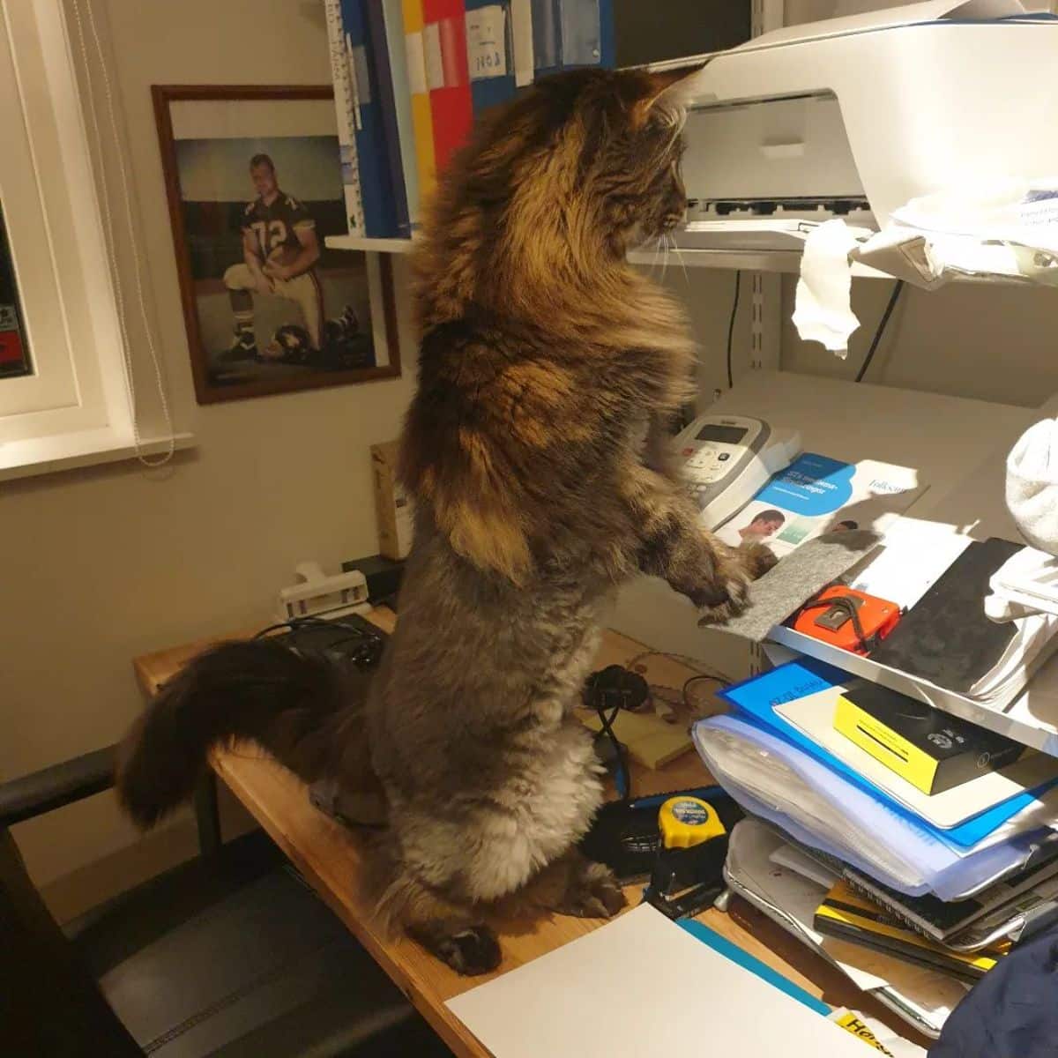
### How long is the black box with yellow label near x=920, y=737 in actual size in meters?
Around 0.14 m

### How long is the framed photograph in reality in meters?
Around 0.38 m

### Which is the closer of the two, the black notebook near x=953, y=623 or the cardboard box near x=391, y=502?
The black notebook

